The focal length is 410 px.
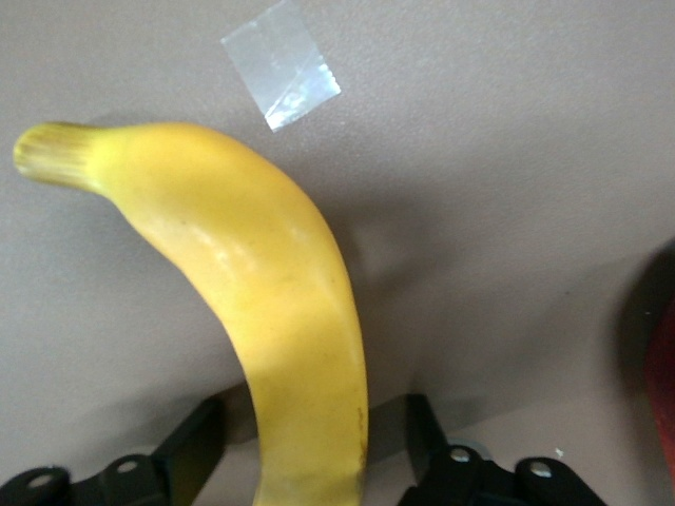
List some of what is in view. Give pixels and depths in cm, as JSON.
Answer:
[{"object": "banana", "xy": [265, 285], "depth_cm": 10.4}]

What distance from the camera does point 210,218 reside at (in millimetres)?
101

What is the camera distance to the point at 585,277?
13.7cm

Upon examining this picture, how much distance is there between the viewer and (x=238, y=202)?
102 mm

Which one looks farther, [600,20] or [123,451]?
[123,451]

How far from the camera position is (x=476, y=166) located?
12.9 cm

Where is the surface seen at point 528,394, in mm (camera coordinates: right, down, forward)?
(68, 50, 147)

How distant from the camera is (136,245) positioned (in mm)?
131

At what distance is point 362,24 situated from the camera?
118 mm

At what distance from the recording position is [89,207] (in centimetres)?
12.8

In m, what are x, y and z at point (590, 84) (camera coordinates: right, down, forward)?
(0.076, -0.053, 0.124)

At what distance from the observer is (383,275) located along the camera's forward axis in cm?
13.6

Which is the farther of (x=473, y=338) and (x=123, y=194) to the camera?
(x=473, y=338)

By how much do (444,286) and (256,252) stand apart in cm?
6.7

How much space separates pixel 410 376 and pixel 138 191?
4.13 inches
